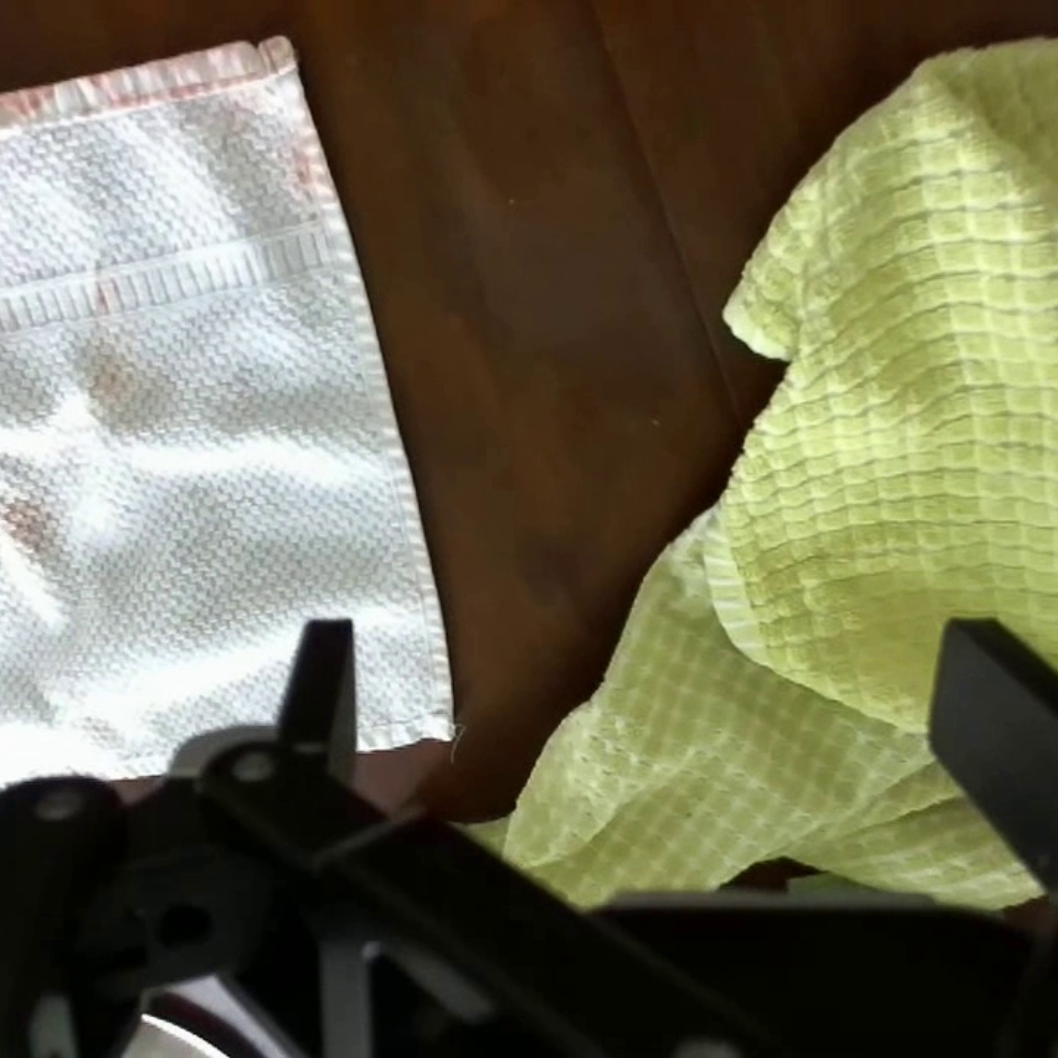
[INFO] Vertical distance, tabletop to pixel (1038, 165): 6.4 cm
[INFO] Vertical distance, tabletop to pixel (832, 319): 6.6 cm
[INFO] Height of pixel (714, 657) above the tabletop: 2.8 cm
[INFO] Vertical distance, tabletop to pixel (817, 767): 5.3 cm
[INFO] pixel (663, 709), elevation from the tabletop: 4.0 cm
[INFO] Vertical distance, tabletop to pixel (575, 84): 0.0 cm
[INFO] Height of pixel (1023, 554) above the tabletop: 6.1 cm
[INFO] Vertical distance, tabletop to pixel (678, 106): 0.0 cm
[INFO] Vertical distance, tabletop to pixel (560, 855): 5.6 cm
